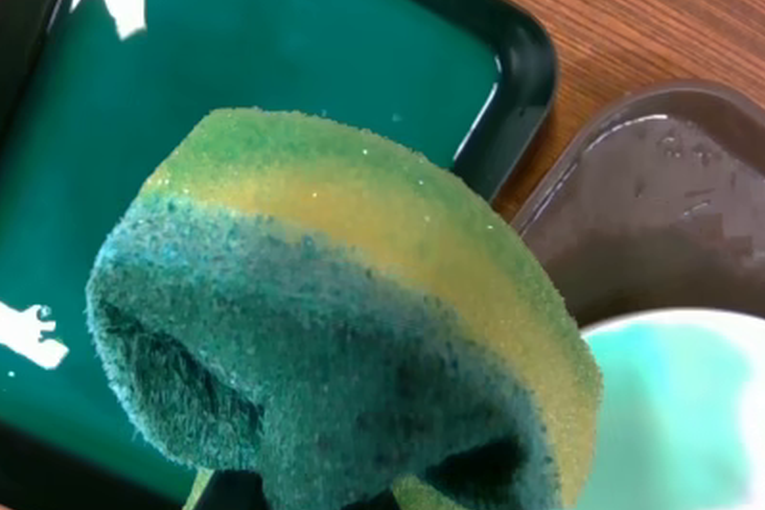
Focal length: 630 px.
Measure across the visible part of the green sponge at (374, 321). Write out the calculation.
Physical span: about 4.5 cm
Edges: (262, 475), (469, 191)
Span in pixels = sqrt((469 - 262)^2 + (475 - 191)^2) = 351 px
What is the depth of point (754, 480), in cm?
27.9
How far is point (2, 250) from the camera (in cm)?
27.1
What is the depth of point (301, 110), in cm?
25.4
